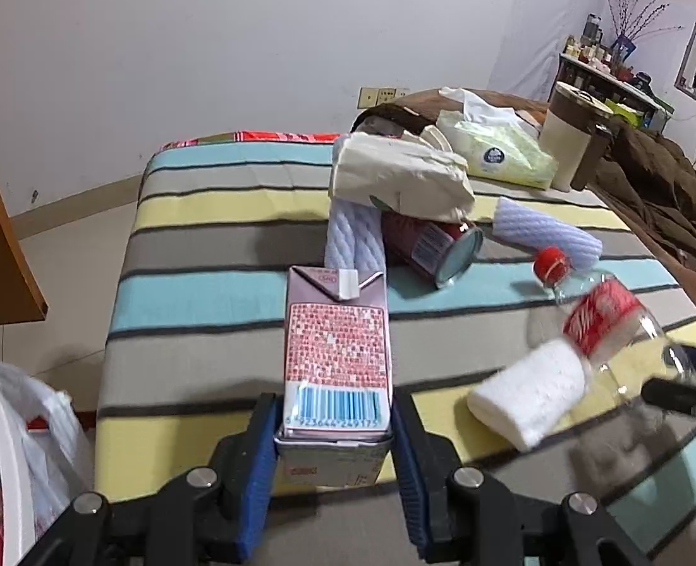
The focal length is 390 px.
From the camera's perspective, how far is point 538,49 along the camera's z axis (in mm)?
1707

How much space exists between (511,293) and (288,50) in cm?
118.8

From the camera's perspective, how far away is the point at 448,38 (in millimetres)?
1401

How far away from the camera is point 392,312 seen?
0.802ft

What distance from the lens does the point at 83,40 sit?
2.374 feet

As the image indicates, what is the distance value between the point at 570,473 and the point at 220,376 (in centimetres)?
20.3

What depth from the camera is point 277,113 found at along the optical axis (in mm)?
1265

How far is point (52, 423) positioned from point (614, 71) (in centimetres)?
286.0

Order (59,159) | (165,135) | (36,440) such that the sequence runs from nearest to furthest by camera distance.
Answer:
(36,440) < (59,159) < (165,135)

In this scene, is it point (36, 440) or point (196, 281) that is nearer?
point (36, 440)

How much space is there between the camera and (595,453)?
0.609 ft

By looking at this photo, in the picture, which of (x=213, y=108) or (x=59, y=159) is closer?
(x=59, y=159)

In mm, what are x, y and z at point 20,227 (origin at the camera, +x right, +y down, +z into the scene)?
(-1032, -191, 898)

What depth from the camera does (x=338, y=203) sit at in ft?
0.781

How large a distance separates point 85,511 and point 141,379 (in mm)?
134

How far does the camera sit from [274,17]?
1.005m

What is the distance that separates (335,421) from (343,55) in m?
1.419

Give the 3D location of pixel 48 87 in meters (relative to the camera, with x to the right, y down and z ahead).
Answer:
(-0.829, -0.568, 0.746)

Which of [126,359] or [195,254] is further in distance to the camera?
[195,254]

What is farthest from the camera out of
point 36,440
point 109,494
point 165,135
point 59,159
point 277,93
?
point 277,93

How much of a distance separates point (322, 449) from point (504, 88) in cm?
219.0

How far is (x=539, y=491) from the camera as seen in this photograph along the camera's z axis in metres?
0.167

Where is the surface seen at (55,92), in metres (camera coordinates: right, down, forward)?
(-0.818, -0.557, 0.769)
